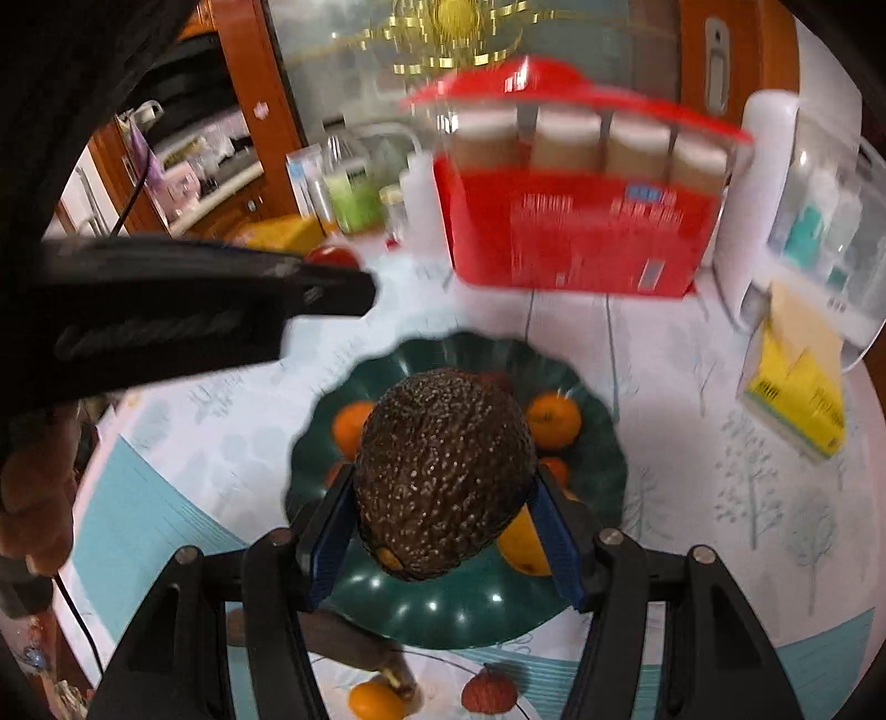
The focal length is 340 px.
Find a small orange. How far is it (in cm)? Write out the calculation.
Location: (552, 416)
Edge pixels: (546, 393), (563, 448)
Apparent span = sqrt((563 - 546)**2 + (448 - 393)**2) = 58 px
True span ~ 4.0 cm
Depth = focal length * true span / apparent span = 340 * 4.0 / 58 = 23.4 cm
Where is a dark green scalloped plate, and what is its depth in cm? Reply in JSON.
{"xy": [484, 603], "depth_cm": 17.4}
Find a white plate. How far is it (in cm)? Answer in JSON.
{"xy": [432, 670], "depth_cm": 15.7}
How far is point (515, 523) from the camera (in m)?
0.171
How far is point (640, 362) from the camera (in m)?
0.279
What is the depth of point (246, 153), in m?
1.116
